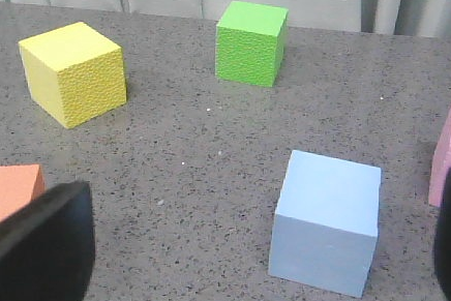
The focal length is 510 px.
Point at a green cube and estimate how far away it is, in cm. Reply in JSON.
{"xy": [250, 34], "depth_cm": 48.3}
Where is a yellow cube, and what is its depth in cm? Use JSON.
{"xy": [73, 65], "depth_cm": 41.5}
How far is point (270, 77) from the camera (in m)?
0.507
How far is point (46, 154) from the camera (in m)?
0.413
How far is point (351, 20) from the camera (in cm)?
62.3
